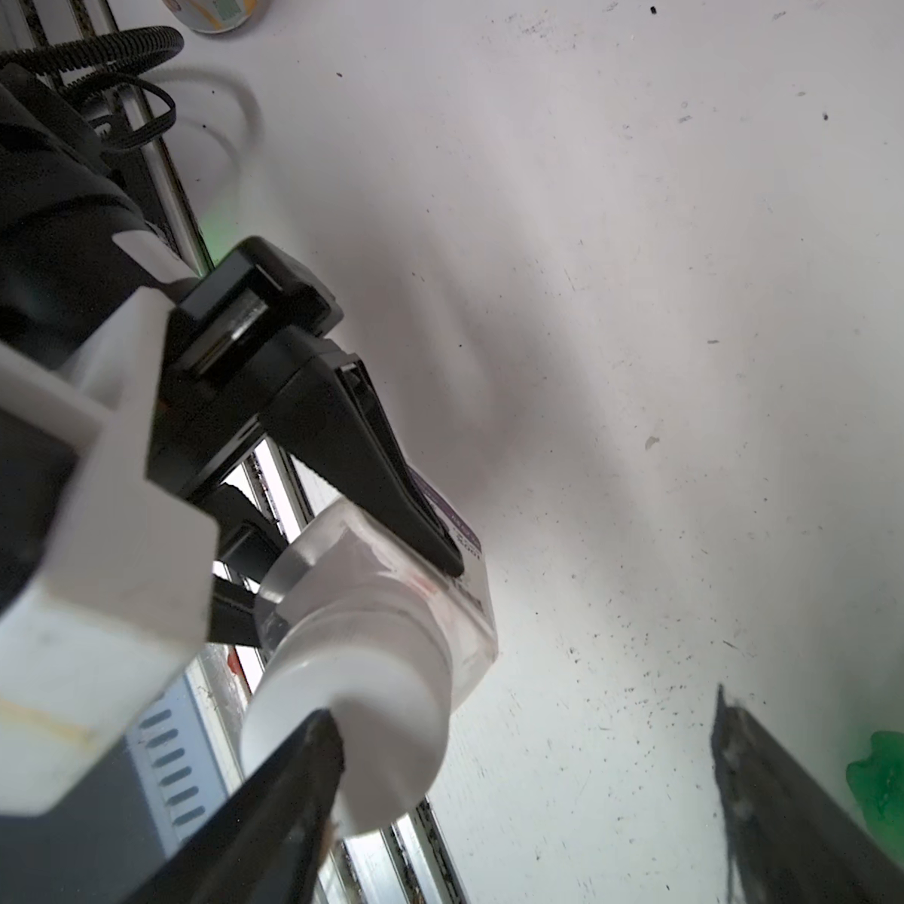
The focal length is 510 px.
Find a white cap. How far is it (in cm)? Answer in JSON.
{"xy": [359, 664], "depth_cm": 9.6}
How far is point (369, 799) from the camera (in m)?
0.099
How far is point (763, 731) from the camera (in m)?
0.086
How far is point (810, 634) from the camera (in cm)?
33.2
